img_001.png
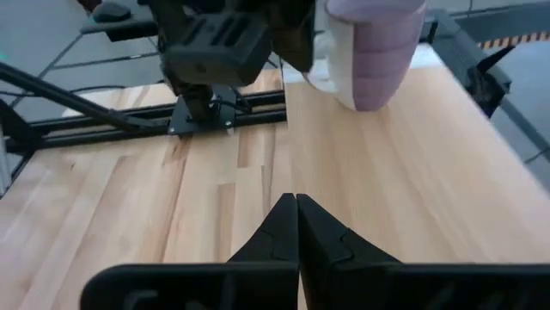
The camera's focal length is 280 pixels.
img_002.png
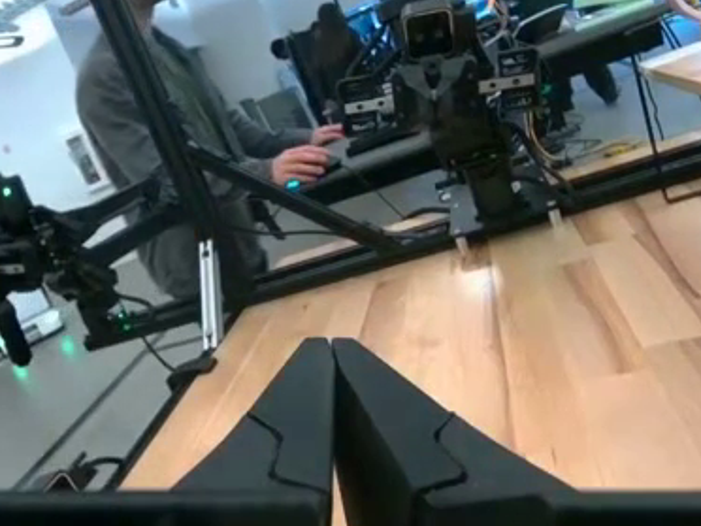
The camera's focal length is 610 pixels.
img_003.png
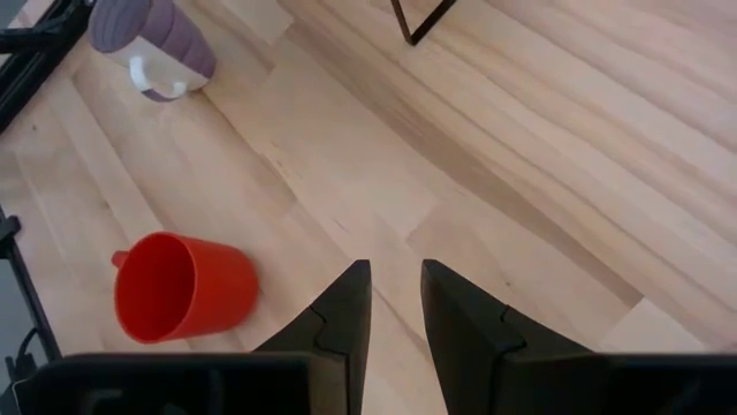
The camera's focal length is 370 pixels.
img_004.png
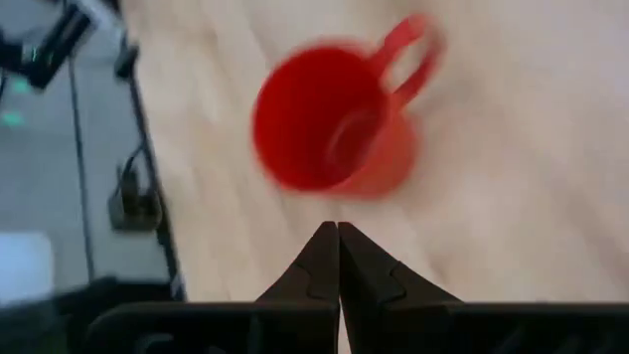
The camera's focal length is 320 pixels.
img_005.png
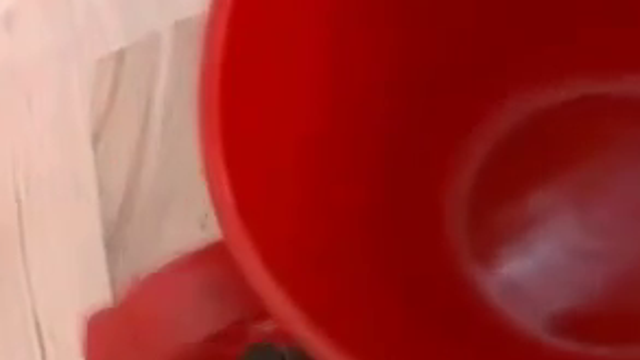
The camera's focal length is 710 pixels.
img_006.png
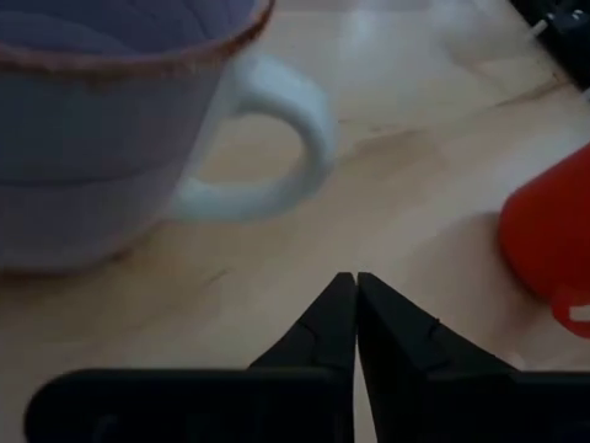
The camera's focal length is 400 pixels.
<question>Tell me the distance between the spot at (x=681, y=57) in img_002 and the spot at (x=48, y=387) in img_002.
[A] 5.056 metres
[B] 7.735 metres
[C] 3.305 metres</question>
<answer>C</answer>
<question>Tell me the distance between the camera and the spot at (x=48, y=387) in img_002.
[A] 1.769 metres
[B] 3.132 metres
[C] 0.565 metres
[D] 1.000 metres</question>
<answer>B</answer>
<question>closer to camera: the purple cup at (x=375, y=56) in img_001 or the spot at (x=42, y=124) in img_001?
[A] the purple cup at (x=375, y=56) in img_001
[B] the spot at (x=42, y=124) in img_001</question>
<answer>A</answer>
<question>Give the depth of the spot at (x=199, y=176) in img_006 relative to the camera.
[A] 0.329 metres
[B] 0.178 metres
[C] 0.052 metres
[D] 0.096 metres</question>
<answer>B</answer>
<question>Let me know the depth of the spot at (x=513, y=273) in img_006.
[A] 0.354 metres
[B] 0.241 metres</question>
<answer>B</answer>
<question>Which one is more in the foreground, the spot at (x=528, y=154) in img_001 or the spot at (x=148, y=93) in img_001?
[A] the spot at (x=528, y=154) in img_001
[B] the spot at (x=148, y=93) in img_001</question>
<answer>B</answer>
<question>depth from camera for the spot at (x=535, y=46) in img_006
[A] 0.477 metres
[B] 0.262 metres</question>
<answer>A</answer>
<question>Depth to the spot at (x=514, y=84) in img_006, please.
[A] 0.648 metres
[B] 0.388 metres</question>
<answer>B</answer>
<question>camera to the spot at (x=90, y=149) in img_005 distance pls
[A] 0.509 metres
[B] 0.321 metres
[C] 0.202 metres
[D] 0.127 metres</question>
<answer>C</answer>
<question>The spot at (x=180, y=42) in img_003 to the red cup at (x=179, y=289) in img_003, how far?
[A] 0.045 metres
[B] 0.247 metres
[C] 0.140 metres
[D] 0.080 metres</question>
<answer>B</answer>
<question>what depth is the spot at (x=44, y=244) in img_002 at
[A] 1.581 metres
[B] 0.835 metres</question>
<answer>B</answer>
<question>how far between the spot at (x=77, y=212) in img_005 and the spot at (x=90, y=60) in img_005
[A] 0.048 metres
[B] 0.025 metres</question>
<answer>A</answer>
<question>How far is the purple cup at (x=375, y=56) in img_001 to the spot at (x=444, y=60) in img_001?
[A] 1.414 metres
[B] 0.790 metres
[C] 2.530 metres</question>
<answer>B</answer>
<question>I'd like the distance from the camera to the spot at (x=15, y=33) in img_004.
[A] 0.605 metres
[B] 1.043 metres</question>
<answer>A</answer>
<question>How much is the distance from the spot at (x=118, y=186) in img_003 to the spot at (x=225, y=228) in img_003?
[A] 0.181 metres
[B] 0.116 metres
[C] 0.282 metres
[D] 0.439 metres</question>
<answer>A</answer>
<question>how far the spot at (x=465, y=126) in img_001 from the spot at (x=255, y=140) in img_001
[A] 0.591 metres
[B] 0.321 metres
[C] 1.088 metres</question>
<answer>B</answer>
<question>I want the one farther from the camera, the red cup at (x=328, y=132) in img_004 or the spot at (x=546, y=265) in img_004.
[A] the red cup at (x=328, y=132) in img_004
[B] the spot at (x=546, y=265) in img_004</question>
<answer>A</answer>
